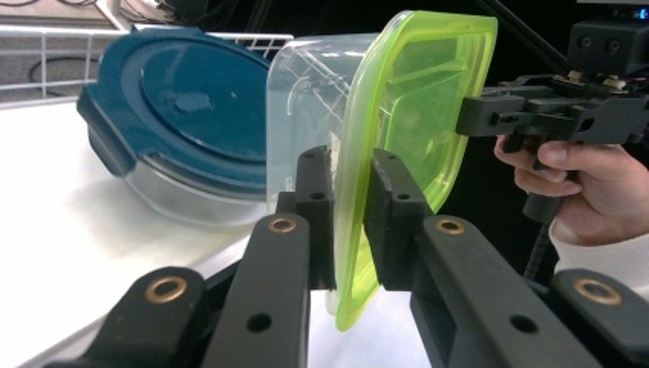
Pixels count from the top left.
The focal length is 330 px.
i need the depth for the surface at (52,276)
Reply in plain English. 16.5 cm or so.
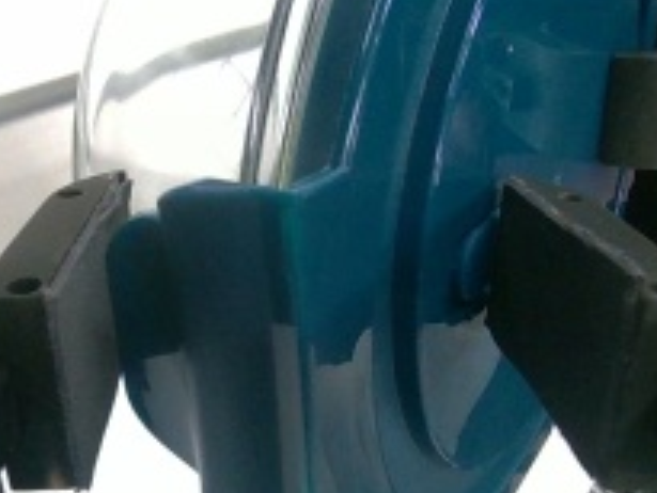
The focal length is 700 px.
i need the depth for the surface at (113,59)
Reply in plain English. 14.5 cm or so.
